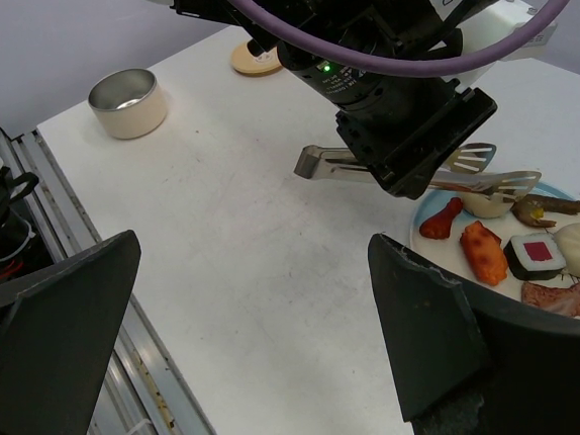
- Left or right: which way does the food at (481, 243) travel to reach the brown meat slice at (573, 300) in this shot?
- Right.
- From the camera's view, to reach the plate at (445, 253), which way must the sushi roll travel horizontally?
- Left.
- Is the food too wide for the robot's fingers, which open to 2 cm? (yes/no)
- Yes.
